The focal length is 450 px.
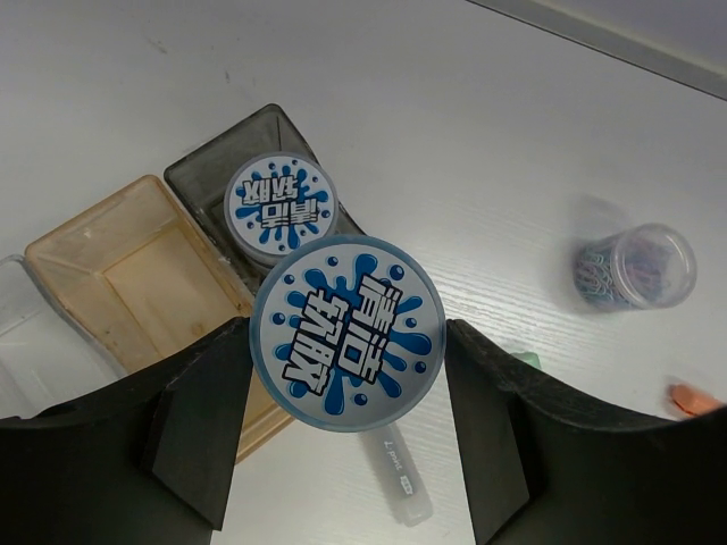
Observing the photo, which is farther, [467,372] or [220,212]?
[220,212]

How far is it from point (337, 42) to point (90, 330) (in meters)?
0.270

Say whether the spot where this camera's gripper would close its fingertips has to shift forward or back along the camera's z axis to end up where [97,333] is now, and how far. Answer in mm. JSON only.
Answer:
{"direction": "forward", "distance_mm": 91}

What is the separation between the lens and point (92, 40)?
0.317 metres

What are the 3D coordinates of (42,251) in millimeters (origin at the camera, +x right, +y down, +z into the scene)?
(-171, -15, 232)

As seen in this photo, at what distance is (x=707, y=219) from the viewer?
37.0cm

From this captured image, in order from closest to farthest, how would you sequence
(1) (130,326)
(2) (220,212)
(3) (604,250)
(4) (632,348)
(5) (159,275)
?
(2) (220,212), (1) (130,326), (5) (159,275), (3) (604,250), (4) (632,348)

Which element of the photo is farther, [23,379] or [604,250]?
[604,250]

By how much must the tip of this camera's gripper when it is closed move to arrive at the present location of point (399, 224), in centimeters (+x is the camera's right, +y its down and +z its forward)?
(3.0, -5.7, 18.1)

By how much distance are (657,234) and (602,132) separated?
0.380 ft

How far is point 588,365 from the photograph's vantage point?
33.5 cm

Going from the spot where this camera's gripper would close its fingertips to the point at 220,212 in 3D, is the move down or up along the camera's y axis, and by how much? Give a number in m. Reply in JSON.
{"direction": "up", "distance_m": 0.053}

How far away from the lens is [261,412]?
0.976ft

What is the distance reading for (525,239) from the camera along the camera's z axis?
1.126 ft

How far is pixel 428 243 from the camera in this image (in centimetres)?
33.1

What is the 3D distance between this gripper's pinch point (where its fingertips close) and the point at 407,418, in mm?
183

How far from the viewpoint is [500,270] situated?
1.103 ft

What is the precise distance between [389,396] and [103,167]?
278mm

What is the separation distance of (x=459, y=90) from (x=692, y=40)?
233mm

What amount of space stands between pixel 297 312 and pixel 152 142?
0.807ft

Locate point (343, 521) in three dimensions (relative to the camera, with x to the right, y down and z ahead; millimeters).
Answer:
(-15, 161, 294)

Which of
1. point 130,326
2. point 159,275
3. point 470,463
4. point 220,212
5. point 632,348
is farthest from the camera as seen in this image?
point 632,348

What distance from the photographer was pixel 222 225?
24.8 cm

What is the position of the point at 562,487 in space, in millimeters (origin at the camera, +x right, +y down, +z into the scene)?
(27, 29, 61)

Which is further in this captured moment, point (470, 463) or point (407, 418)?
point (407, 418)

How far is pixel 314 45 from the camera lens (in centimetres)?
34.2

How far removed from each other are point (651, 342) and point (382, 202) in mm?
238
